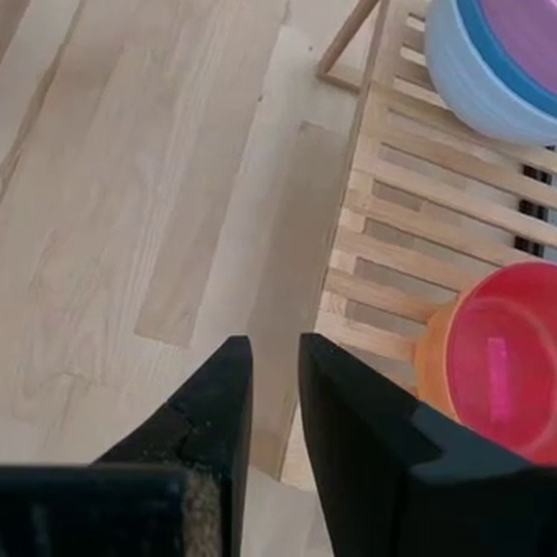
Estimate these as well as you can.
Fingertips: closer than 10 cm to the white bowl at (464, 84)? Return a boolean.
false
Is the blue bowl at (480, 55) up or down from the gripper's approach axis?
up
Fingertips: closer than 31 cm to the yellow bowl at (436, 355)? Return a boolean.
true
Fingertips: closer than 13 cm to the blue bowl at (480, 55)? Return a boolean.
false
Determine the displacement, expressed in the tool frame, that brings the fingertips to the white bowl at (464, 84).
right 12.9 cm, then up 4.5 cm, then forward 22.5 cm
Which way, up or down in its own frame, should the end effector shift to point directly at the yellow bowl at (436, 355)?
down
